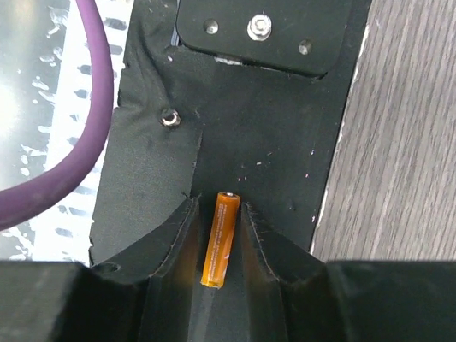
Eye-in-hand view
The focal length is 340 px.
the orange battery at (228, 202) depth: 148 mm
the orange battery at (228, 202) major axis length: 43 mm
